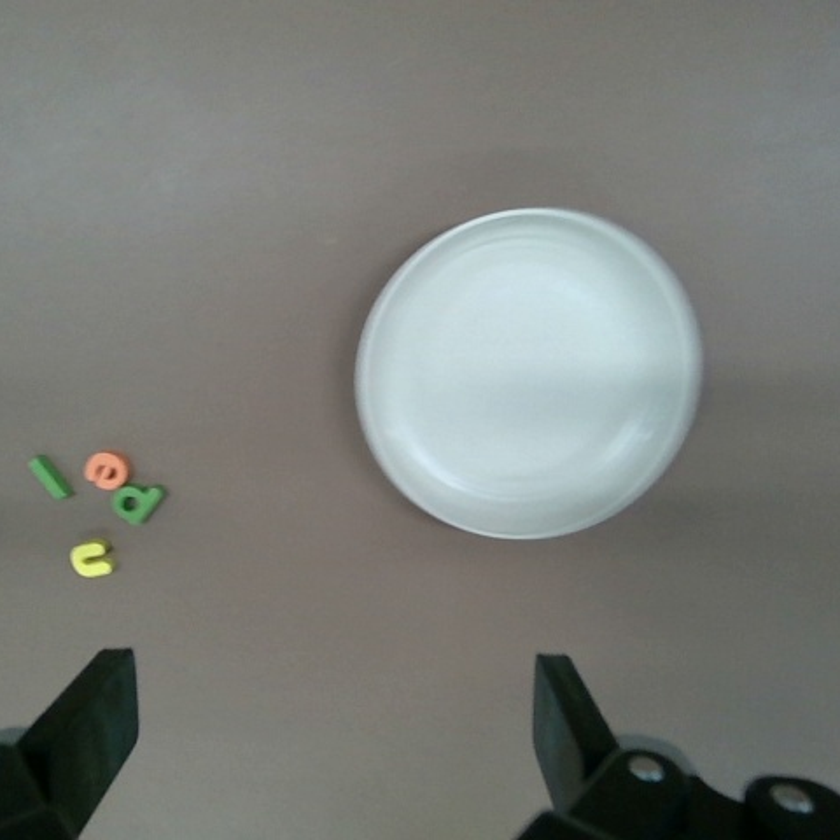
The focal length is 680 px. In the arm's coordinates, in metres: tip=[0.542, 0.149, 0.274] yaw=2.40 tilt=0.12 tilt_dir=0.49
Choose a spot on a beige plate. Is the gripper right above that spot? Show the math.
Beige plate: pixel (529, 373)
Spot straight below the gripper: (380, 425)
Offset right in the picture ~ 0.092 m
Offset up in the picture ~ 0.030 m
Picture right, in the arm's axes = (cos(yaw), sin(yaw)) = (cos(2.40), sin(2.40)) = (-0.737, 0.675)
Picture up, in the arm's axes = (-sin(yaw), cos(yaw)) = (-0.675, -0.737)
Move = offset right * picture right + offset up * picture up = 0.092 * (-0.737, 0.675) + 0.030 * (-0.675, -0.737) = (-0.088, 0.040) m
Target = tip + move = (0.542, 0.149) + (-0.088, 0.040) = (0.454, 0.189) m
Distance to move = sqrt((-0.088)**2 + 0.040**2) = 0.097 m
Lined up (within 0.02 m)? 0.097 >= 0.02, so no
